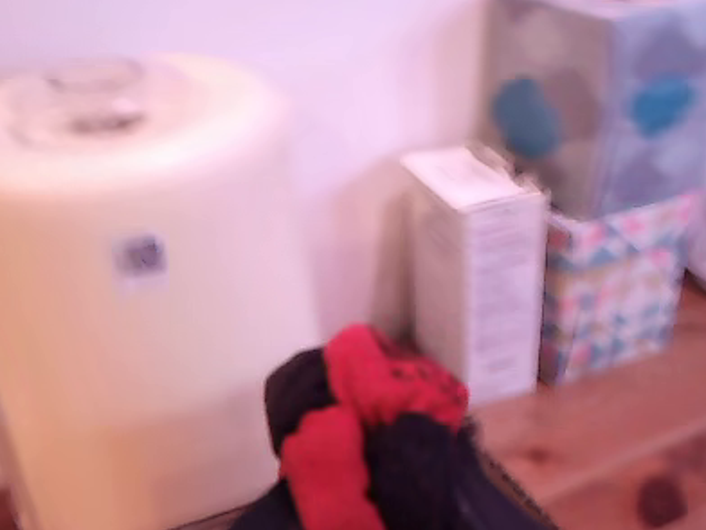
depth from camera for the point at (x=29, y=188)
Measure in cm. Around 26.9 cm.
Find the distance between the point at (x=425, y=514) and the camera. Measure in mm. Around 95 mm.
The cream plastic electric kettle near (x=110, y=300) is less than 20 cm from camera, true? Nope.
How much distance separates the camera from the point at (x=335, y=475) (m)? Around 0.099 m.
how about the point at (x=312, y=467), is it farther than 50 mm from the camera Yep.
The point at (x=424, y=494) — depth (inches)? Around 3.8 in.
